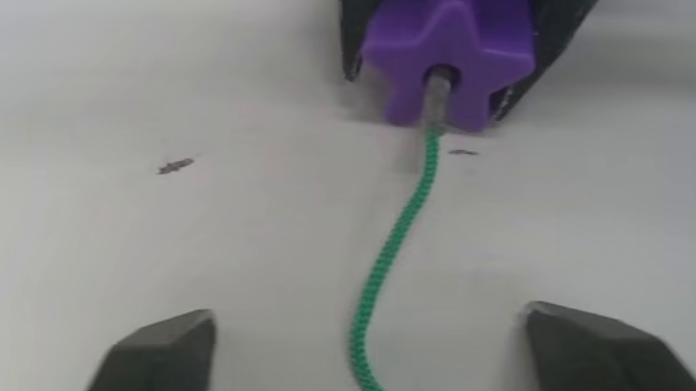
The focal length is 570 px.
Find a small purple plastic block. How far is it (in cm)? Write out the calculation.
Pixel: (462, 17)
Edges: (368, 32), (532, 32)
Apparent size = 532 − 368 = 164 px
Physical size ≈ 3.2 cm
Depth = focal length × physical size / apparent size = 570 × 3.2 / 164 = 11.1 cm
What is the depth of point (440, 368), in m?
0.10
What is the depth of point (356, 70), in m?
0.12
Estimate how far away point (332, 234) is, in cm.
11.8
